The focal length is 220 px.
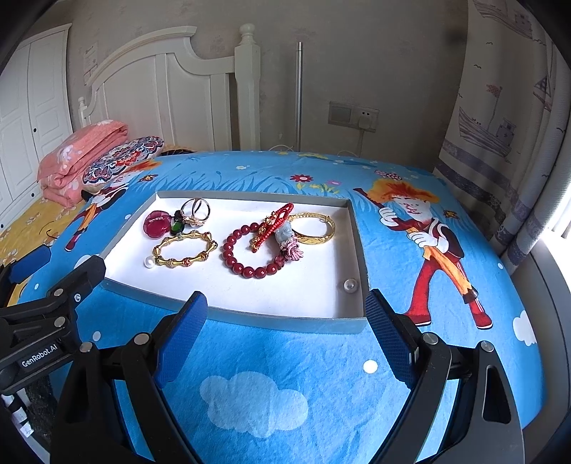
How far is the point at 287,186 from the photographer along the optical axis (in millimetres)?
371

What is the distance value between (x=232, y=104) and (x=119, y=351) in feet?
2.93

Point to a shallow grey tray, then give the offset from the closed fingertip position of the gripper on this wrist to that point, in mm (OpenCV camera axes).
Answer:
(285, 322), offset (-2, 31, 33)

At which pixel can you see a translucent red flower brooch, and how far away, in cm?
(157, 223), 25.2 cm

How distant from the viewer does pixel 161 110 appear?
800mm

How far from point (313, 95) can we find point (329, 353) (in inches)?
31.05

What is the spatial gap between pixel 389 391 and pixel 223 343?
146mm

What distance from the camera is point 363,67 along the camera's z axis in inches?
21.81

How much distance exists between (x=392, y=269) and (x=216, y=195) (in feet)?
0.82

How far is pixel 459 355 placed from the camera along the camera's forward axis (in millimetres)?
57

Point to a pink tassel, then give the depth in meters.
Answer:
(288, 243), 0.225 meters

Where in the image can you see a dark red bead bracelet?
(249, 257)

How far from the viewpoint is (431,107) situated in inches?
21.69

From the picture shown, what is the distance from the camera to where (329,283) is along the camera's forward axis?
216mm

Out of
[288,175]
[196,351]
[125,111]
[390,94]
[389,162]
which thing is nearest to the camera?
[196,351]

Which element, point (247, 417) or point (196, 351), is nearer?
point (247, 417)

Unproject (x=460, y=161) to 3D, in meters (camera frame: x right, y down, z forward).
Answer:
(0.422, -0.181, 0.391)

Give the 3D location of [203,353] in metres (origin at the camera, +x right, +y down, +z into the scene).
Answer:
(-0.071, 0.100, 0.158)

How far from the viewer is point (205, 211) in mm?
294

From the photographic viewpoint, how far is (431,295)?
202 mm

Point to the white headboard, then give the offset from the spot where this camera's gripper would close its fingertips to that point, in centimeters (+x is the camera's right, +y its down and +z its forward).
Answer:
(172, 96), offset (-51.9, -66.6, 61.6)

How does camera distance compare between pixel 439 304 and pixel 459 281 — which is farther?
pixel 459 281

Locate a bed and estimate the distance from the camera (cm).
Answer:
(321, 356), 16.2 cm
